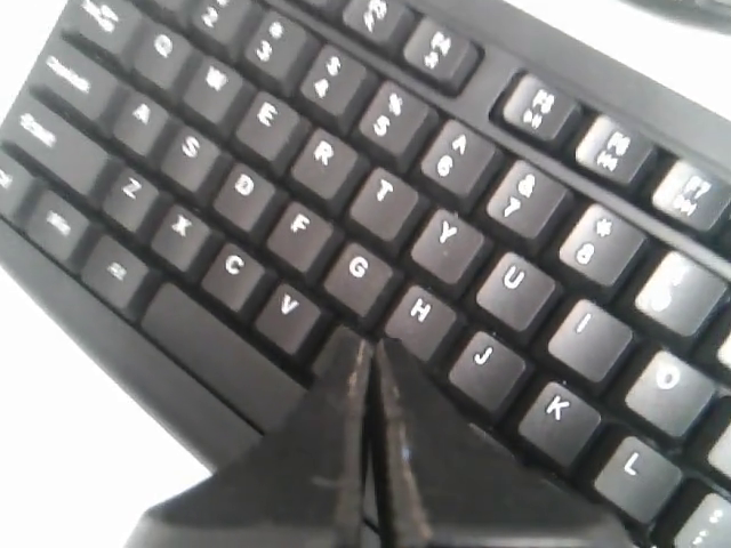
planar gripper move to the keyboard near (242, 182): Left by 3.4 cm and up by 3.8 cm.
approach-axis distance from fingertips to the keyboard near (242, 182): 4.7 cm.
